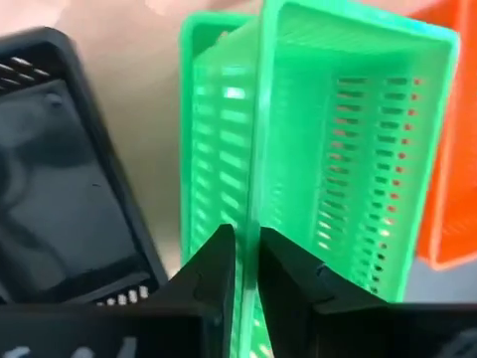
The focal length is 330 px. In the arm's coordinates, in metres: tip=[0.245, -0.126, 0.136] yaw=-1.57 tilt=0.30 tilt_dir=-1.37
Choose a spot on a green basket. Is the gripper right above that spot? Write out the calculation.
Green basket: at (350, 129)
Spot straight below the gripper: (175, 149)
Gap right in the image ≈ 0.091 m
Gap up in the image ≈ 0.023 m
Image right, in the arm's axes = (cos(yaw), sin(yaw)) = (cos(-1.57), sin(-1.57)) = (0.001, -1.000)
Image up, in the arm's axes = (-sin(yaw), cos(yaw)) = (1.000, 0.001)
Move = gap right × image right + gap up × image up = 0.091 × (0.001, -1.000) + 0.023 × (1.000, 0.001) = (0.023, -0.091) m
Target = tip + move = (0.245, -0.126) + (0.023, -0.091) = (0.268, -0.217) m
Length of the move = √(0.023² + (-0.091)²) = 0.094 m
Lined up (within 0.02 m)? 0.094 ≥ 0.02, so no
